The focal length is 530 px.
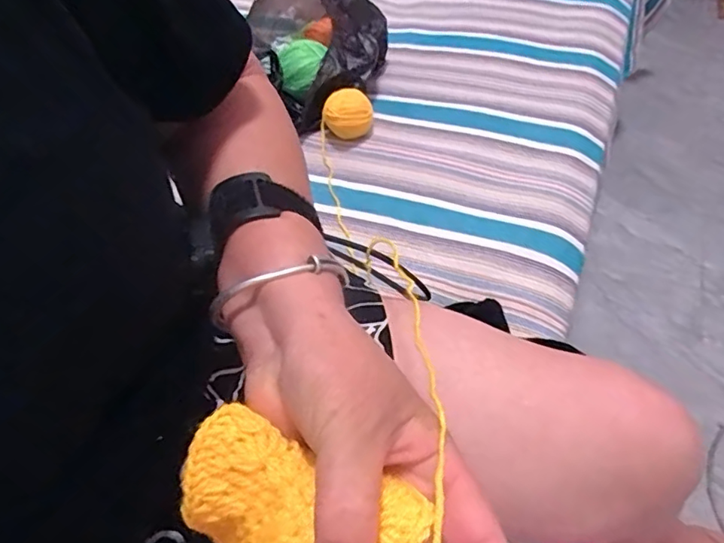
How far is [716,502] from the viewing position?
34.28 inches

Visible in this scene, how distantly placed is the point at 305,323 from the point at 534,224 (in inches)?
16.05

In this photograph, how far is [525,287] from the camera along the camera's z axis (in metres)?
0.517

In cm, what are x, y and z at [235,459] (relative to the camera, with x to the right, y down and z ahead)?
(-5.0, 7.4, 21.1)

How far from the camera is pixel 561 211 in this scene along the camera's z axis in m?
0.580

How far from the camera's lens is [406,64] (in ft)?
2.524

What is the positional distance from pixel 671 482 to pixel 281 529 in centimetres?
26.9

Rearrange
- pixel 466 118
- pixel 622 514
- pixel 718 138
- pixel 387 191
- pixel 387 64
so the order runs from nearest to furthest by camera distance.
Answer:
pixel 622 514 → pixel 387 191 → pixel 466 118 → pixel 387 64 → pixel 718 138

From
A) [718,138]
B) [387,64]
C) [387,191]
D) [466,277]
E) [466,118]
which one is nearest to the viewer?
[466,277]

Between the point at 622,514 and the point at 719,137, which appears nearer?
the point at 622,514

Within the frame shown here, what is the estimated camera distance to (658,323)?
1.057 metres

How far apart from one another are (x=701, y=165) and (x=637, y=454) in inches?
48.89

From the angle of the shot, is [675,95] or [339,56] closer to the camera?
[339,56]

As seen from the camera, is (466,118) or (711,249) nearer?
(466,118)

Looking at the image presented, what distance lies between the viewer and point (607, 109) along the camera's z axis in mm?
695

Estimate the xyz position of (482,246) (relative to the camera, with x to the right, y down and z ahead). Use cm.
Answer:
(12.4, -2.6, 55.0)

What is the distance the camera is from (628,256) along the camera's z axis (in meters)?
1.188

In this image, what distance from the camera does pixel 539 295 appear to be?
1.682ft

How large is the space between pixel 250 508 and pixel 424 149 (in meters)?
0.513

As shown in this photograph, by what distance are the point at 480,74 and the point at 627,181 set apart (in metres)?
0.747

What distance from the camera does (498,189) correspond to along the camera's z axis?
1.959 ft

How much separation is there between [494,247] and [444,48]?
0.373m

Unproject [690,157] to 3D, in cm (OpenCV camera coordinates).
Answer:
(82.3, -28.6, 133.8)
